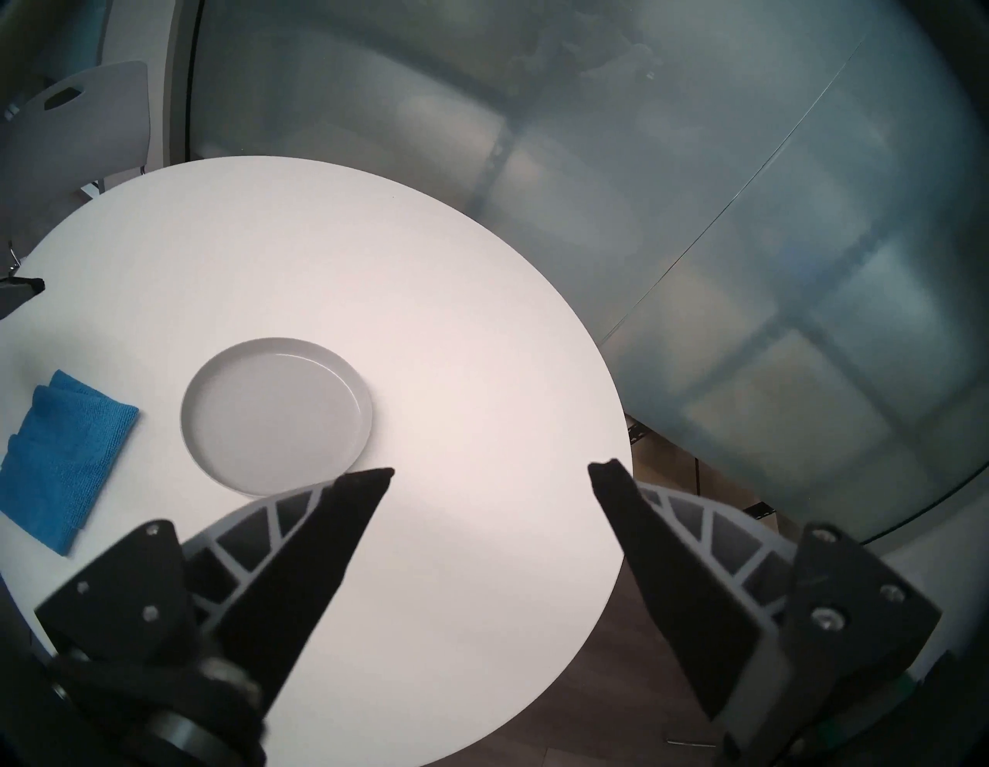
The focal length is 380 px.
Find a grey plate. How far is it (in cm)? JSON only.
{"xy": [276, 411], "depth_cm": 37.9}
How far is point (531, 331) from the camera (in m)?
0.647
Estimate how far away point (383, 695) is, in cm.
27.4
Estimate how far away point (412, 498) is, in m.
0.390
